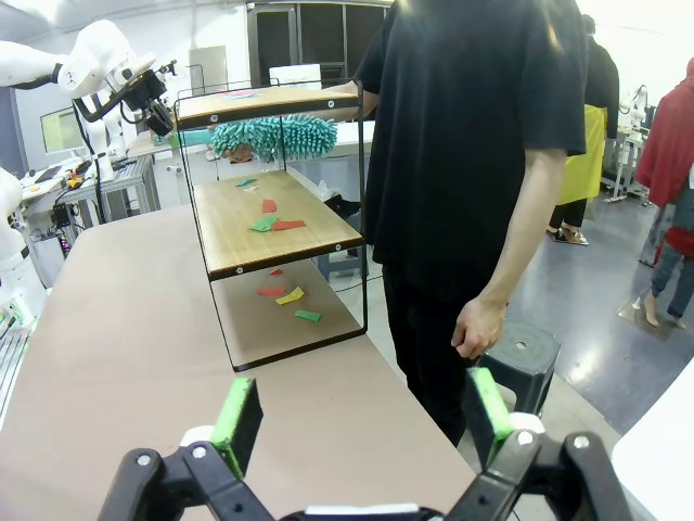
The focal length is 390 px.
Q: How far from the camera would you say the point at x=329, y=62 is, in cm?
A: about 730 centimetres
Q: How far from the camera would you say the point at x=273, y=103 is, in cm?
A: about 38 centimetres
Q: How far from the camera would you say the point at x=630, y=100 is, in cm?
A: about 364 centimetres
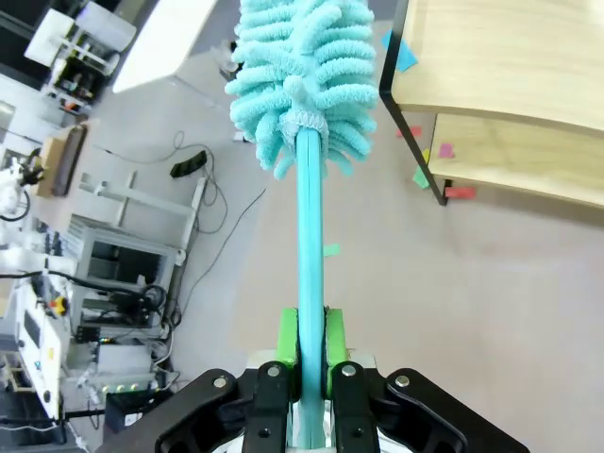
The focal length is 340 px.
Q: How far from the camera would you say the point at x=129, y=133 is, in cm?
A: about 304 centimetres
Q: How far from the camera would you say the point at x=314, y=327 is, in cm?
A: about 12 centimetres
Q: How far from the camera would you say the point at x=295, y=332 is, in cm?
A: about 13 centimetres
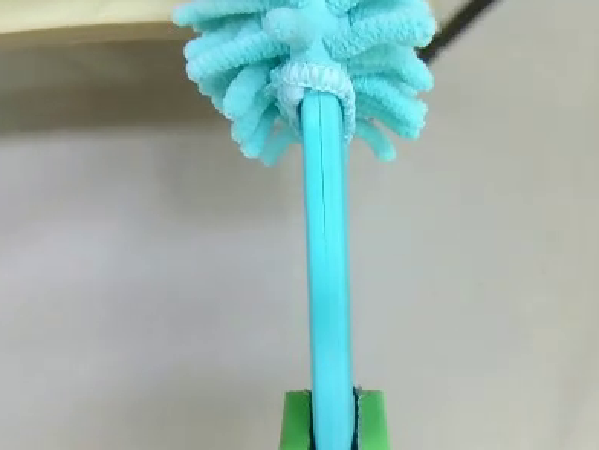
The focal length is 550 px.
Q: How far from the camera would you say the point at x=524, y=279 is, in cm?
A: about 40 centimetres
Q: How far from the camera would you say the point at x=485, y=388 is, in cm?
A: about 38 centimetres
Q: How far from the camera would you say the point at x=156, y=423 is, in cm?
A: about 32 centimetres
